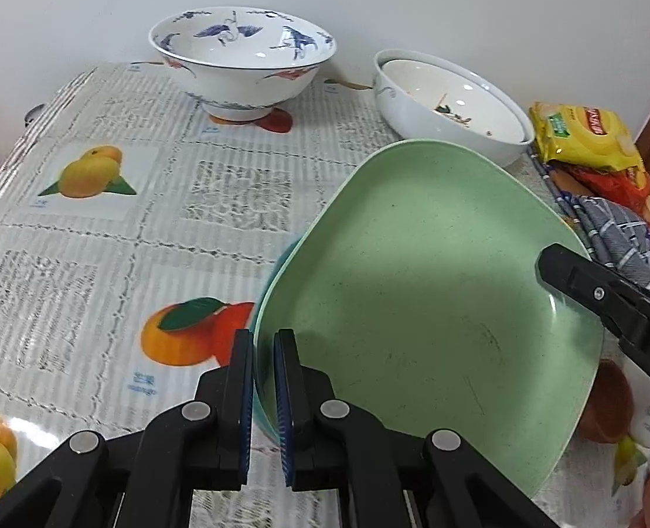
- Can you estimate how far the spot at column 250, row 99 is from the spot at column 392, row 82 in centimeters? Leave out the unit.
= 13.2
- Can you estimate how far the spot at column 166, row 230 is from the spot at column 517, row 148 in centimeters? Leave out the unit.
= 32.0
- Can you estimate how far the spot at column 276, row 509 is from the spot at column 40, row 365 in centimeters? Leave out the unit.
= 15.5
